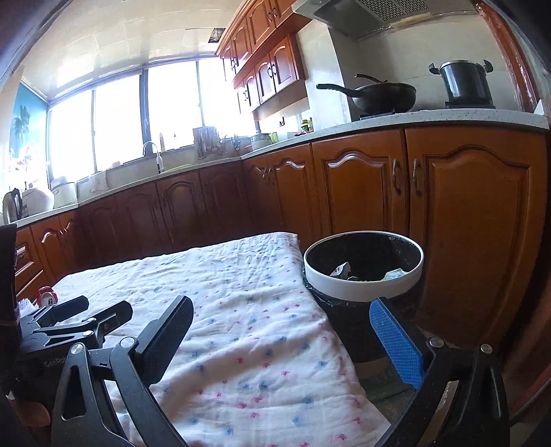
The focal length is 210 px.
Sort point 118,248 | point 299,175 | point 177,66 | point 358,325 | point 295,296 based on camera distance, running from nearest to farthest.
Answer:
point 358,325, point 295,296, point 299,175, point 118,248, point 177,66

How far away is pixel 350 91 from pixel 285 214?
78.4 centimetres

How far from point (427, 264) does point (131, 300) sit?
0.803 metres

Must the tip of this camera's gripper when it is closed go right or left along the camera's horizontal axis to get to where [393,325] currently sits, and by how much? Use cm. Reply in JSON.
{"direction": "right", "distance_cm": 5.0}

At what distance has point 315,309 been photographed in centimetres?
26.2

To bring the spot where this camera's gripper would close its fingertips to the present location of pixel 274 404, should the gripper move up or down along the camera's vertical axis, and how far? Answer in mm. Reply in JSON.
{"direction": "down", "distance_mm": 109}

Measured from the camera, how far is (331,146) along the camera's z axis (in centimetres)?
77.1

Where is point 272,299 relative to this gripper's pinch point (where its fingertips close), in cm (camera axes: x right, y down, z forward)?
(-1.0, 5.6, 17.2)

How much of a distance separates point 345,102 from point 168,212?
1.386m

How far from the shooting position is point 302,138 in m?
0.885

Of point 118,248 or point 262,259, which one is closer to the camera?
point 262,259

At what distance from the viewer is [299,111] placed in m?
1.630

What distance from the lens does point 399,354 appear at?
0.225 ft

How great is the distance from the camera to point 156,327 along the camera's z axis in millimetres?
74

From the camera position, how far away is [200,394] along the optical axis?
149 millimetres

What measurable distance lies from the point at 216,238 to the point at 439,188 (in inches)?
60.12

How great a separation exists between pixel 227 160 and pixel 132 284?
134.8 cm

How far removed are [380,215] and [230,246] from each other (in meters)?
0.507

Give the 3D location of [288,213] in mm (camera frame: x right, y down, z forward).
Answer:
(58, -134, 1225)

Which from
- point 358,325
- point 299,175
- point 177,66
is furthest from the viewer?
point 177,66

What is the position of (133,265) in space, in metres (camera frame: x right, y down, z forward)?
(-0.426, 0.086, 0.509)

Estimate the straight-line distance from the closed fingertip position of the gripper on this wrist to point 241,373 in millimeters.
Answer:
117

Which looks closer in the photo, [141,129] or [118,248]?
[118,248]

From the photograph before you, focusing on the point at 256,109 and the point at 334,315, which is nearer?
the point at 334,315

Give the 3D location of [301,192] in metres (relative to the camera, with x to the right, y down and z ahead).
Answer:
(0.114, -0.220, 1.057)

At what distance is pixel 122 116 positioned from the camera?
1.501 meters

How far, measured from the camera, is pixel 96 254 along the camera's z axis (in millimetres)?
1188
